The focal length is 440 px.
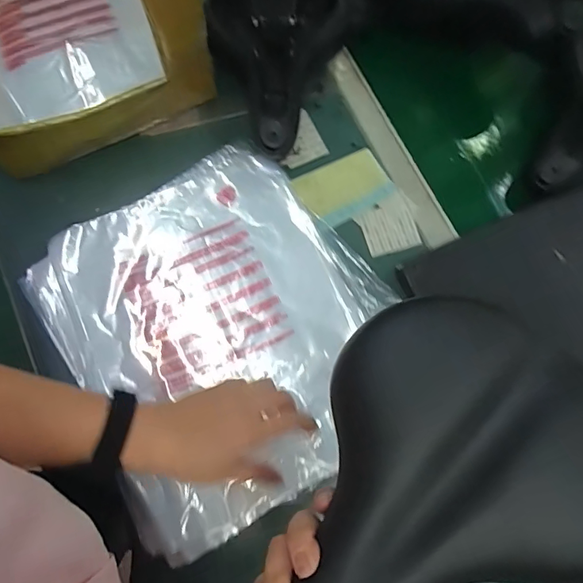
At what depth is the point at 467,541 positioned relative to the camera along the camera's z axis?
0.25m

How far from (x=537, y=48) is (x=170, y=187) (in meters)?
0.50

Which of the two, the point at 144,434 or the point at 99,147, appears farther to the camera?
the point at 99,147

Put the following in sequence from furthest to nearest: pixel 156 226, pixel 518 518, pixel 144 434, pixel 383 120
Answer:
1. pixel 383 120
2. pixel 156 226
3. pixel 144 434
4. pixel 518 518

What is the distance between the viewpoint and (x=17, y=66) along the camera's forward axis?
1.928 ft

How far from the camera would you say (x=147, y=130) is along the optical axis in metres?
0.59

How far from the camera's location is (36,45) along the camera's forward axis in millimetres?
588

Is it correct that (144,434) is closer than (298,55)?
Yes

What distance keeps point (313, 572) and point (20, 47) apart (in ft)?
2.31

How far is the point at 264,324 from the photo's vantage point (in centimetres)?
52.3

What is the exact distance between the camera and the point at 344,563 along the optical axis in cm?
24.8

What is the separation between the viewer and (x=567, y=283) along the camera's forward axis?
1.718ft

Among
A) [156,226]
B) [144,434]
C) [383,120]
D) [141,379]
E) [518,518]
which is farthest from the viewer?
[383,120]

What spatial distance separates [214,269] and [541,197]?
41.0 cm

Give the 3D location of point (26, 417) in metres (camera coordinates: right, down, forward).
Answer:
(-0.195, 0.093, 0.313)

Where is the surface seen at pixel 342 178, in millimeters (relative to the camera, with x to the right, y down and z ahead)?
(65, -146, 587)

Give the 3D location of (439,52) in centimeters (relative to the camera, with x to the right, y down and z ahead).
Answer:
(20.5, -33.4, 64.4)

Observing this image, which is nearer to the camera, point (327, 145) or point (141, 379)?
point (141, 379)

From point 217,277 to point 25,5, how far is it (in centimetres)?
46.3

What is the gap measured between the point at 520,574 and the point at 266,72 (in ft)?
1.77

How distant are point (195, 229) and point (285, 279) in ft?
0.44

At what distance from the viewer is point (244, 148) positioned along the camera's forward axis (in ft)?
1.94

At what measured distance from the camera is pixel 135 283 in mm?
530
